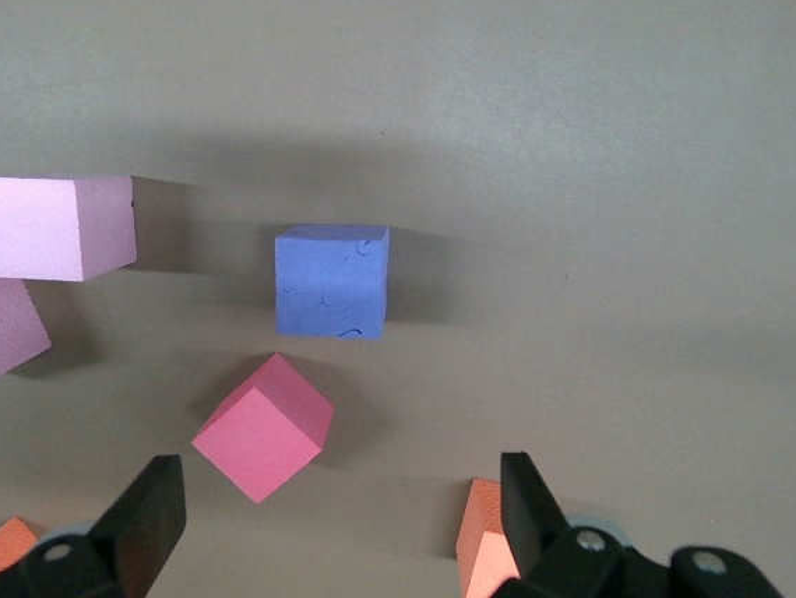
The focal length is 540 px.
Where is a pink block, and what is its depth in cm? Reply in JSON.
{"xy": [268, 429], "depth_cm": 33.4}
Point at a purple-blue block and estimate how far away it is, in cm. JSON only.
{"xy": [330, 266], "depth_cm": 30.9}
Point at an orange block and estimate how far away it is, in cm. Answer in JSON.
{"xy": [482, 548], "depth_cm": 34.3}
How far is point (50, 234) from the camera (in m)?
0.308
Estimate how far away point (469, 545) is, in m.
0.369
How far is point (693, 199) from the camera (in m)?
0.346
